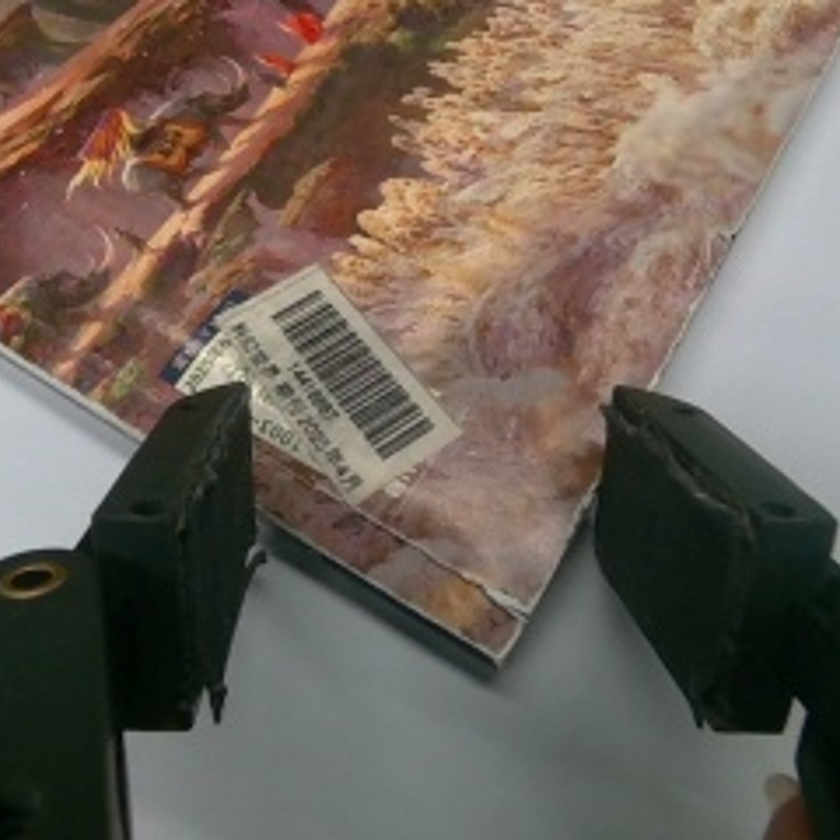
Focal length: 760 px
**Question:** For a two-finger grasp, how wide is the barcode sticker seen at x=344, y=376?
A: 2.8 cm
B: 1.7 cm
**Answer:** B

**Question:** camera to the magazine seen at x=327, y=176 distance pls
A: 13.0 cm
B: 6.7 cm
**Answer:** A

